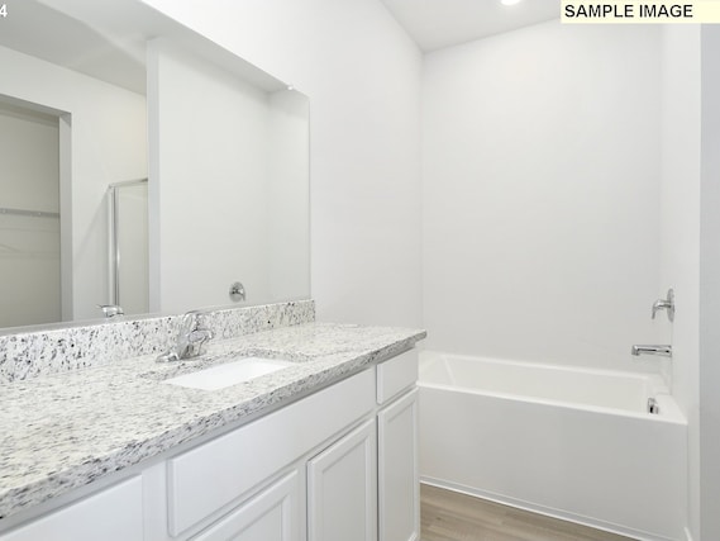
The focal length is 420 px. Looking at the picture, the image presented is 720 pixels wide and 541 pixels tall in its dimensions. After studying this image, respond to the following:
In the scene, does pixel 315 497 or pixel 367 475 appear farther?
pixel 367 475

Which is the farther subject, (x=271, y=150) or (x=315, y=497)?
(x=271, y=150)

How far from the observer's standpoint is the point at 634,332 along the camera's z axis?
2.56 meters

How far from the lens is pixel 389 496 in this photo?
4.66 feet

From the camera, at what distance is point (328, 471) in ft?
3.62

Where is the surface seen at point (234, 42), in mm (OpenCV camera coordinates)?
(-458, -832, 1539)

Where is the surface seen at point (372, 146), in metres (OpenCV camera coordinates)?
(0.07, -0.73, 2.49)

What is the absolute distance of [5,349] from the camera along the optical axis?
91 cm

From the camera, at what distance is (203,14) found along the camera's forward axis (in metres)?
1.41

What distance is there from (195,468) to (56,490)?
9.3 inches

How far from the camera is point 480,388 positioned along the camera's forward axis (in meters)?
2.93

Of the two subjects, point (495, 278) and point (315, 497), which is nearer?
point (315, 497)

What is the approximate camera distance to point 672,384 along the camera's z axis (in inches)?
85.2

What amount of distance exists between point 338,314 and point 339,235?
0.41m

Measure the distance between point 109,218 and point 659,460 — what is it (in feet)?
7.48

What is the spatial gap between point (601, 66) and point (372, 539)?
284cm

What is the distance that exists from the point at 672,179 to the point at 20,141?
8.50 feet

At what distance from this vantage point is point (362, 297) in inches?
93.1

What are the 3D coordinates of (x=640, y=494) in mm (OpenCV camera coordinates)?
(1215, 970, 1848)

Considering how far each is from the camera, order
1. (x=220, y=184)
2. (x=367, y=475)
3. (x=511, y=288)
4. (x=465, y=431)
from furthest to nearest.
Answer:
(x=511, y=288) → (x=465, y=431) → (x=220, y=184) → (x=367, y=475)

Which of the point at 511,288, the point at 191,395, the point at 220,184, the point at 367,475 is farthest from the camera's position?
the point at 511,288

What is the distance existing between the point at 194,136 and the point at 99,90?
1.11ft

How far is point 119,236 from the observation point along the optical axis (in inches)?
46.8
